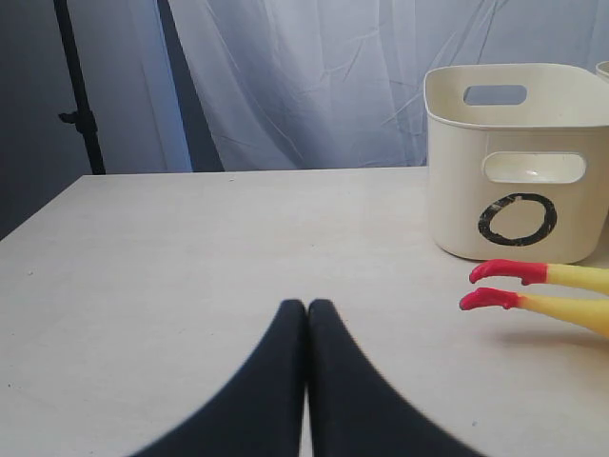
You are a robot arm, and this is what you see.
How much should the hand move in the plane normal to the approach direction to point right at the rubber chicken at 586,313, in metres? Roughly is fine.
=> right 0.21m, then down 0.12m
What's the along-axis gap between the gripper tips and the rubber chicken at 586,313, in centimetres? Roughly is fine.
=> about 20cm
